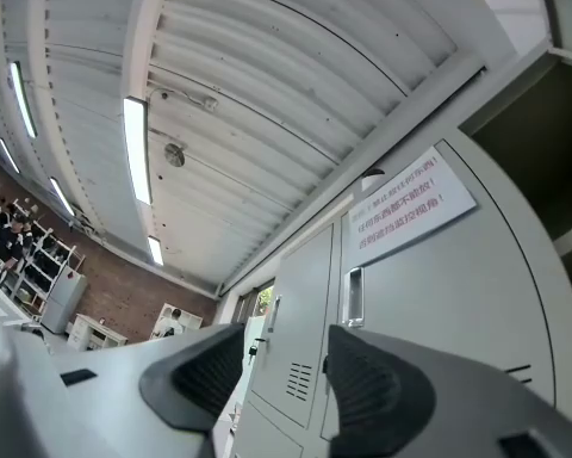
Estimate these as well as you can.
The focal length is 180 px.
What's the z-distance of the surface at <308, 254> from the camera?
48.1 centimetres
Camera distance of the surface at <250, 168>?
163.8 centimetres
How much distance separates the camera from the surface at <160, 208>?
238.9 centimetres
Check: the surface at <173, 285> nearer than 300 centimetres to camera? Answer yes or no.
no
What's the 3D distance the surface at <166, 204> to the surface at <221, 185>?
110.8 centimetres
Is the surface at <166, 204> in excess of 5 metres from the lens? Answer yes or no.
no
